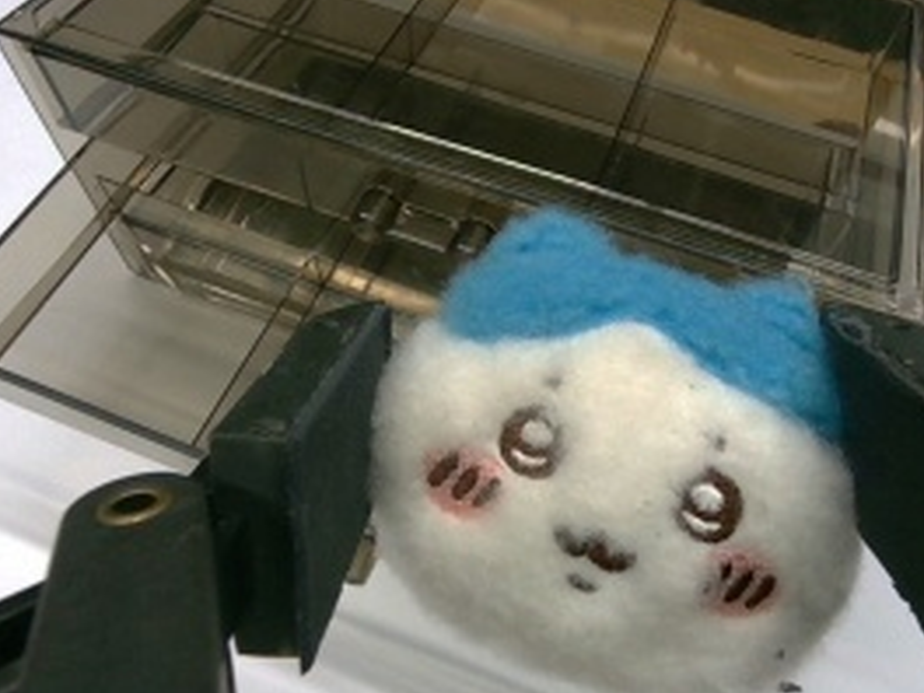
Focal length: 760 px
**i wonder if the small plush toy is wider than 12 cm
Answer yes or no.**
No

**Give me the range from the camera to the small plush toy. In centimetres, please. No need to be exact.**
7 cm

